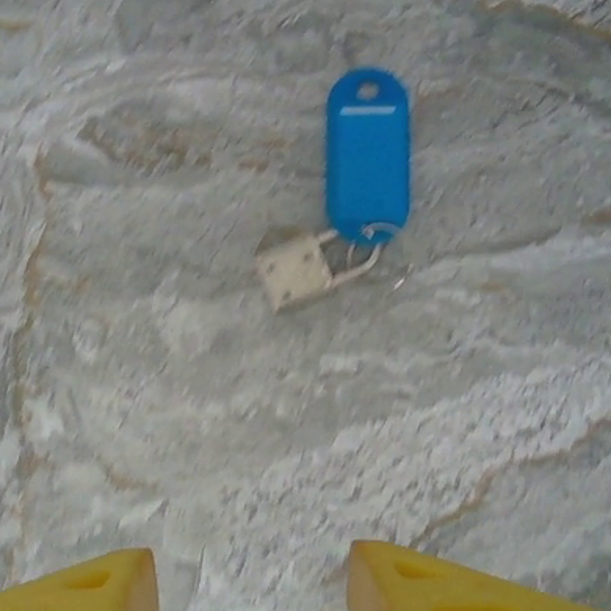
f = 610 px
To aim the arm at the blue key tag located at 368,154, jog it 32 mm right and 48 mm up.
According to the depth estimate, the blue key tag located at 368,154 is 163 mm from the camera.
